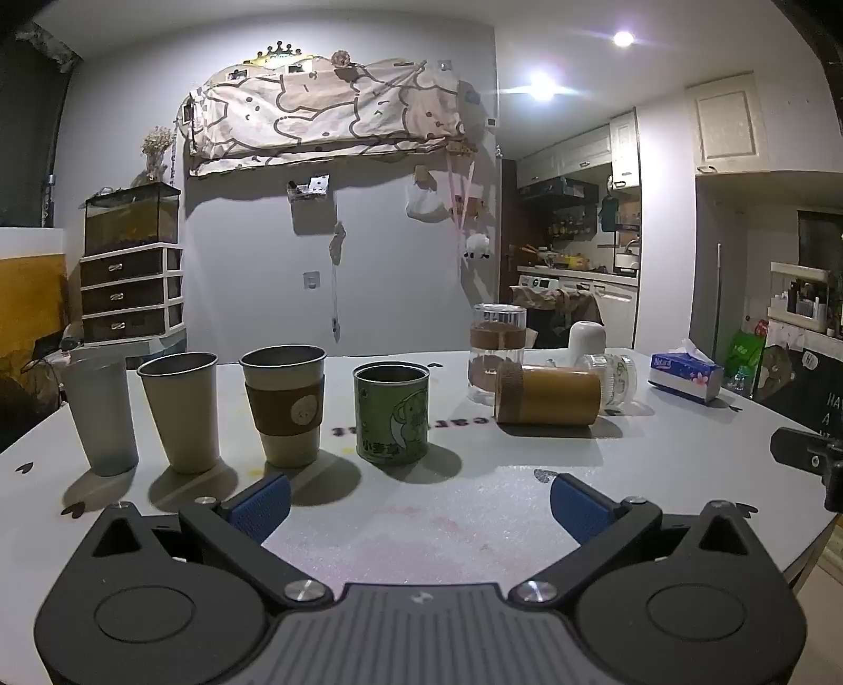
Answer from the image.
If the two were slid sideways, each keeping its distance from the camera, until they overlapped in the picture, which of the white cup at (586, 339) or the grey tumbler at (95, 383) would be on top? the grey tumbler
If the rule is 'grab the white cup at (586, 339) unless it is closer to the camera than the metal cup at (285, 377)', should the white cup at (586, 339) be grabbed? yes
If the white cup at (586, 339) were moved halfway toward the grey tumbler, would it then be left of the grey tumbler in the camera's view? no
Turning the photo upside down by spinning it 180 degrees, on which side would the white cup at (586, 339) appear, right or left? left
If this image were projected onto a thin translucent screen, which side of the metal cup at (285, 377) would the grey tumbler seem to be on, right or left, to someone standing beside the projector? left
